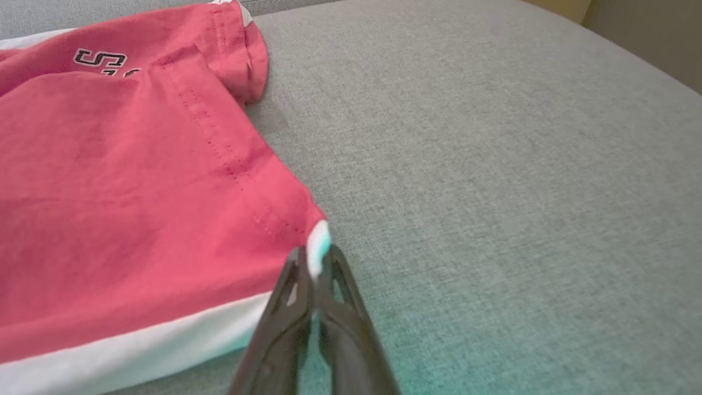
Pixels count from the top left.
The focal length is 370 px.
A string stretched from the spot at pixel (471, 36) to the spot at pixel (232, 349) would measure 250 millimeters.
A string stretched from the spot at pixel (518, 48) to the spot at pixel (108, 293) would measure 266 millimeters.
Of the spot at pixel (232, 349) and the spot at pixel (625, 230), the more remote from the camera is the spot at pixel (625, 230).
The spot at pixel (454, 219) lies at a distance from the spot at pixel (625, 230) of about 65 millimeters.
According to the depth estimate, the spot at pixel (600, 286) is 132 millimeters from the camera.
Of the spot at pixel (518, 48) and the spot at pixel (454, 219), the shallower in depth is the spot at pixel (454, 219).
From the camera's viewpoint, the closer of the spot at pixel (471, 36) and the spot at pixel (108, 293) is the spot at pixel (108, 293).
